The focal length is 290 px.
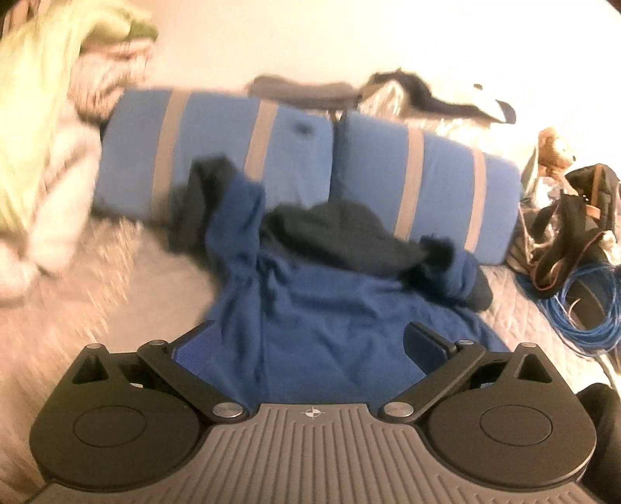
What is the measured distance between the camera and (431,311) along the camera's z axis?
49.1 cm

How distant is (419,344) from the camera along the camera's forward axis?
0.11 meters

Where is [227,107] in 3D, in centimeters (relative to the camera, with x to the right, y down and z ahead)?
(-18.4, -33.3, 55.1)

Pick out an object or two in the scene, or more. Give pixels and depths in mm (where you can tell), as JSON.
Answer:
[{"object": "dark hood", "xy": [342, 233], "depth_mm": 599}, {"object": "teddy bear", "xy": [555, 151]}, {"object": "pale bedspread", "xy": [78, 310], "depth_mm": 371}]

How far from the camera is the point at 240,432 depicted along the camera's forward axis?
0.172 ft

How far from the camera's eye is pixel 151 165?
1.705 feet

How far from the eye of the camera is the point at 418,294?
525 mm

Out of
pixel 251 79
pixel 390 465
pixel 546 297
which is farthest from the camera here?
pixel 251 79

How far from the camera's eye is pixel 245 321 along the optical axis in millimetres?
396

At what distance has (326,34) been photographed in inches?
28.04

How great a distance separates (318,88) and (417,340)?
846mm

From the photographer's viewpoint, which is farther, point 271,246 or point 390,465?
point 271,246

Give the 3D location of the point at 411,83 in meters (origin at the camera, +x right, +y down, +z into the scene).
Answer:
(0.283, -0.499, 0.674)

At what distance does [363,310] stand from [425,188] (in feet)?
1.23

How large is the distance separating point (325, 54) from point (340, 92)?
0.17 meters

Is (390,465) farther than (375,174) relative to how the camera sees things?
No

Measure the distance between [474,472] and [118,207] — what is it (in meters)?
0.68

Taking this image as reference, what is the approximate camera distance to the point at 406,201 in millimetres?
654
